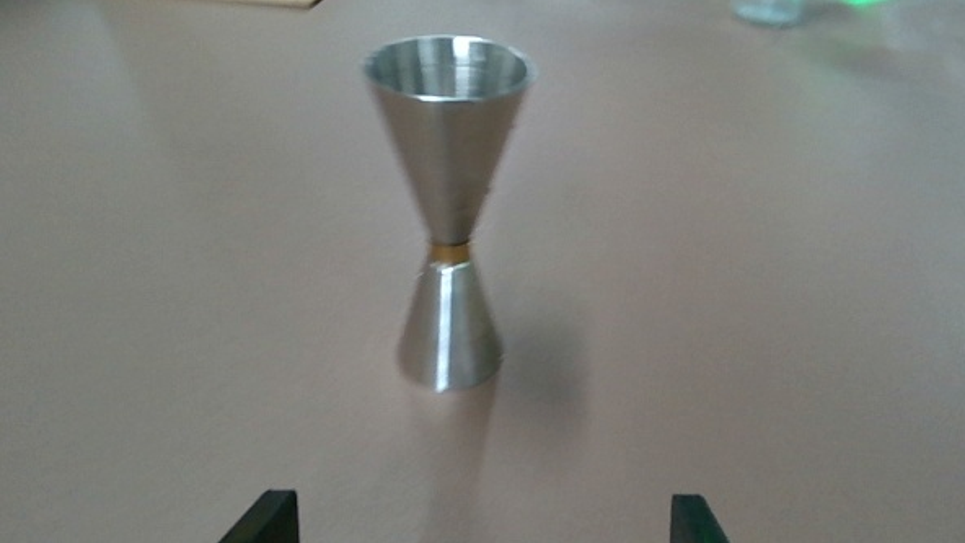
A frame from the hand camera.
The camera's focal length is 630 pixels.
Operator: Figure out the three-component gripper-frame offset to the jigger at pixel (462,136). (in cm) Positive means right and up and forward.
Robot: [-0.7, 9.6, 1.1]
